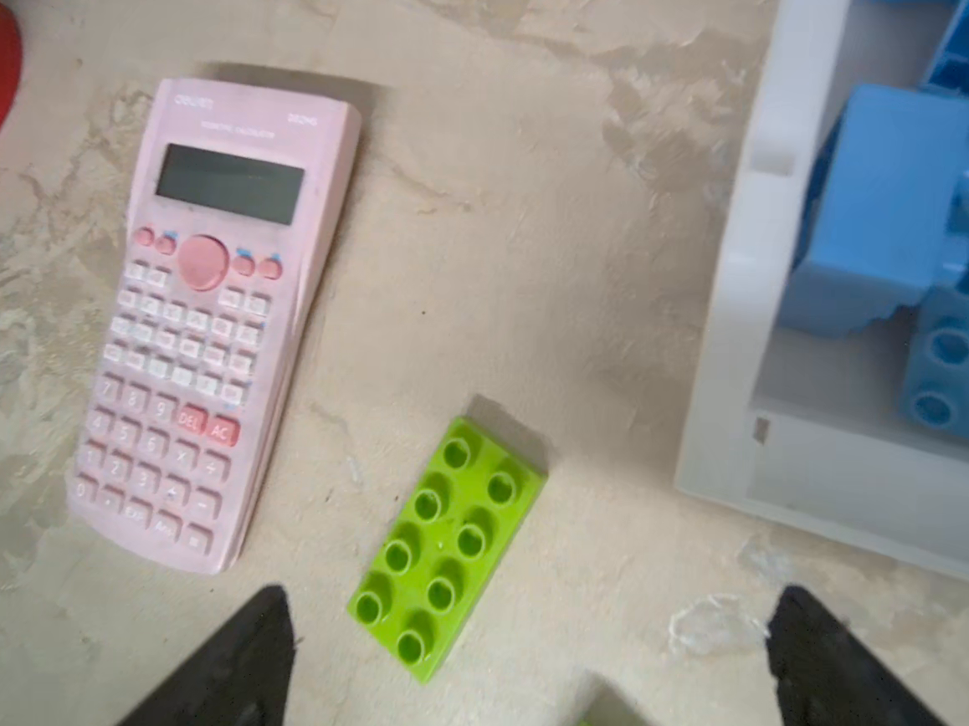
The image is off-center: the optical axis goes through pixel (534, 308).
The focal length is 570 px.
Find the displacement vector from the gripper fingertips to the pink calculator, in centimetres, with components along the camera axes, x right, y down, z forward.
[-9.9, -9.6, 10.0]
